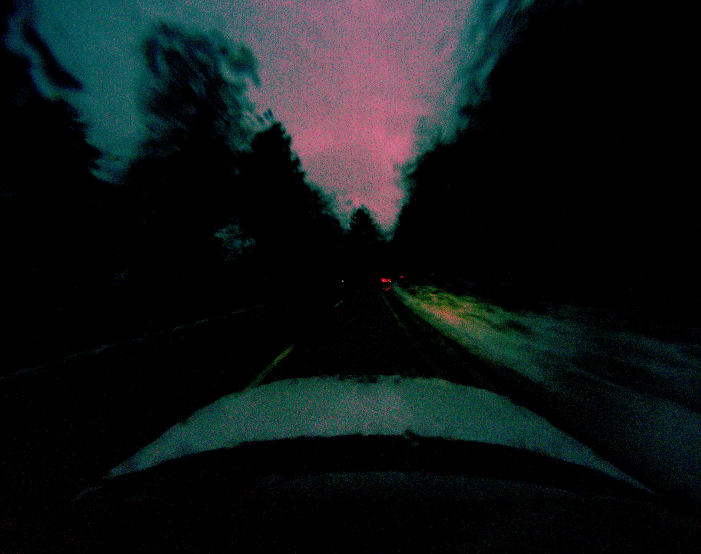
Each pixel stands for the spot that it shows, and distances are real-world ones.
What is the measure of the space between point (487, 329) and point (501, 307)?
32.8 inches

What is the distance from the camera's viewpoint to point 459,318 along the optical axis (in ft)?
29.1

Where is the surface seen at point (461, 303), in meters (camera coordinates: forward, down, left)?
(9.78, 1.02, -3.95)

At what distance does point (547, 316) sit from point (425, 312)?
6190 mm

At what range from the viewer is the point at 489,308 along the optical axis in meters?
7.86

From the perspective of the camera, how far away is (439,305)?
451 inches

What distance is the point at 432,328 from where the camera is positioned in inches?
291

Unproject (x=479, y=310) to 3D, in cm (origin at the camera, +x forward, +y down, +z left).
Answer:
(817, 108, -387)

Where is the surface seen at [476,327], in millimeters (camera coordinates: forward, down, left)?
(7466, 1457, -3441)

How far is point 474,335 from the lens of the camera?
7015 millimetres

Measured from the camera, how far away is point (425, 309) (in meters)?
12.5

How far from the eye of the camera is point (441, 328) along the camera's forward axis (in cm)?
702

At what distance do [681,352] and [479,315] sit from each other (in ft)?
15.3

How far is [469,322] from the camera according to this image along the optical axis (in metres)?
8.01

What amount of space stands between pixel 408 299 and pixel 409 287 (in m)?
6.75

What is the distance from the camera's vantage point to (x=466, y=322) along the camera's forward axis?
812 cm
